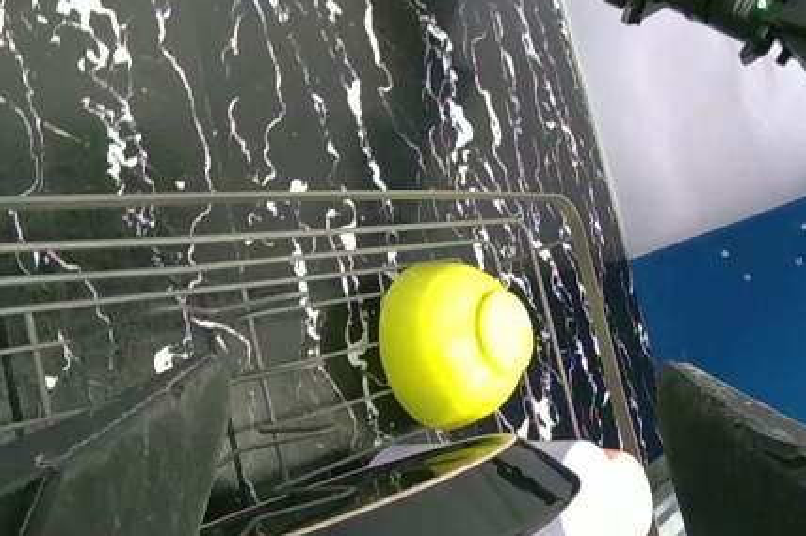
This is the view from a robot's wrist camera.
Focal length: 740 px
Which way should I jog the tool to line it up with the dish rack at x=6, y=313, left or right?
left
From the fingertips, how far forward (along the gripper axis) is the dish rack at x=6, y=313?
approx. 10.7 cm
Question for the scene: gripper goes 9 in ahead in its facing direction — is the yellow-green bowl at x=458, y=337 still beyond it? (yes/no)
no
